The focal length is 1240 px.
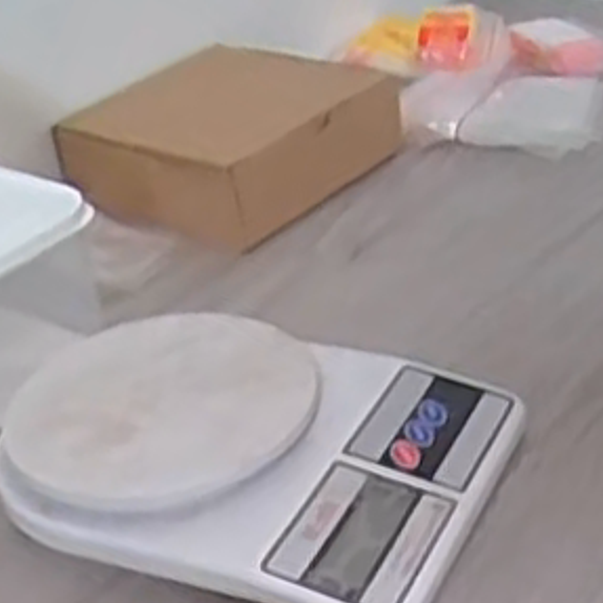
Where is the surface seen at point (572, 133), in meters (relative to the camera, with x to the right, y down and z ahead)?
(0.175, -0.109, 0.788)

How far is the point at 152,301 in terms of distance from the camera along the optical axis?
26.81 inches

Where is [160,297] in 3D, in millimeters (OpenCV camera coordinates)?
(-76, -2, 684)

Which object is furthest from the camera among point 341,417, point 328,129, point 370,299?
point 328,129

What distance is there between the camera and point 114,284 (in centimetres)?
69.4

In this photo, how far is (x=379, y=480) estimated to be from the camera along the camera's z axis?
1.672ft

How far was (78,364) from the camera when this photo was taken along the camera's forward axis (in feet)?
1.918

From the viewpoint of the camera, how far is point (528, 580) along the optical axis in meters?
0.468

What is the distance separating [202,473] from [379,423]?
0.276 ft

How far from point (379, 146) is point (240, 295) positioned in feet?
0.584

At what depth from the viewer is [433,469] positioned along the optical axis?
1.695 feet

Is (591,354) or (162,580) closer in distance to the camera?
(162,580)

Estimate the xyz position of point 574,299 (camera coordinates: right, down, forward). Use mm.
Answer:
(144, -1, 643)

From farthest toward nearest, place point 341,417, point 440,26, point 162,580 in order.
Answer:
point 440,26, point 341,417, point 162,580

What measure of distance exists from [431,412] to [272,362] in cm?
7.6

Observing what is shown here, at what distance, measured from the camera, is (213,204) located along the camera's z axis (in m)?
0.746

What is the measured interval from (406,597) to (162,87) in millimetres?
442

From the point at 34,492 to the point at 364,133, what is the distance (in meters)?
0.346

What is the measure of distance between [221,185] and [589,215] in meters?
0.214

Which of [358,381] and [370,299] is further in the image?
[370,299]

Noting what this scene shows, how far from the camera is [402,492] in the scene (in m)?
0.503

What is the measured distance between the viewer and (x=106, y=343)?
595 millimetres

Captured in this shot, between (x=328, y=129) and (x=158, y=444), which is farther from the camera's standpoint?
(x=328, y=129)
